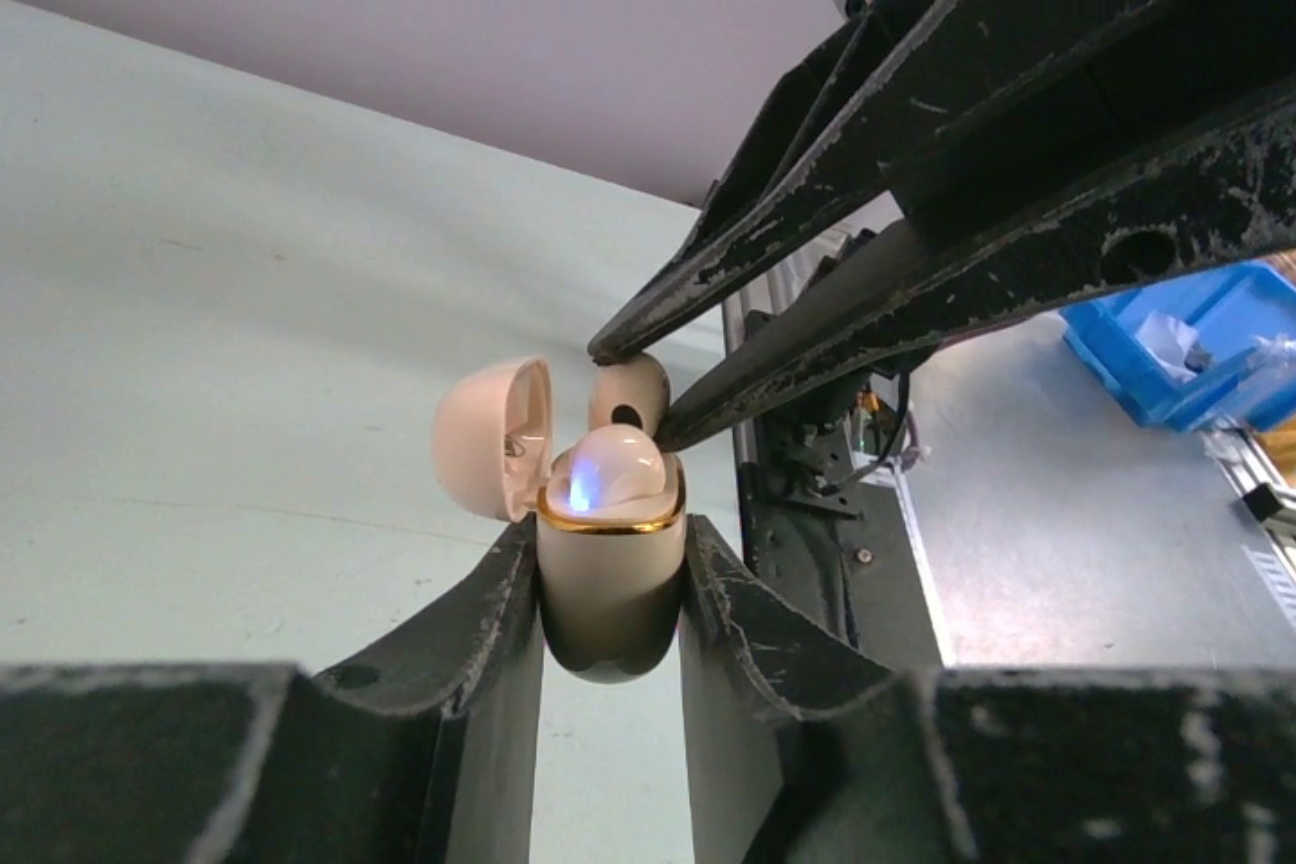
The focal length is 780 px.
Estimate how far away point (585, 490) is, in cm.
11.2
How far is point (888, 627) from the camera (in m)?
0.469
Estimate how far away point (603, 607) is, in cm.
11.1
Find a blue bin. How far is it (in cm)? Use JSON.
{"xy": [1239, 301], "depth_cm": 83.0}
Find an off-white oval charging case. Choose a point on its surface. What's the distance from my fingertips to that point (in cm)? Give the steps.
Where the fingertips would meet: pixel (618, 532), depth ≈ 14.9 cm
Off-white oval charging case: pixel (607, 548), depth ≈ 10.8 cm
Forward = object depth - fingertip depth = 10.8 - 14.9 = -4.1 cm
Right of the fingertips ≈ -0.1 cm
Down from the fingertips ≈ -0.3 cm
Total distance = √(forward² + right² + down²) = √((-4.1)² + (-0.1)² + (-0.3)²) = 4.1 cm
